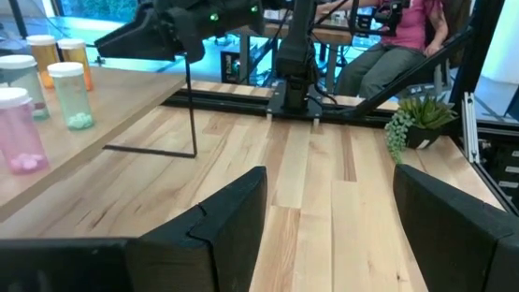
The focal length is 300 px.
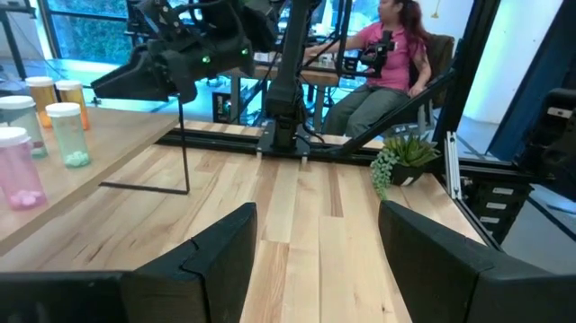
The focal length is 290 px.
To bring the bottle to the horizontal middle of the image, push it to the right.
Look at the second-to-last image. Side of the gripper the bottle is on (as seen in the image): left
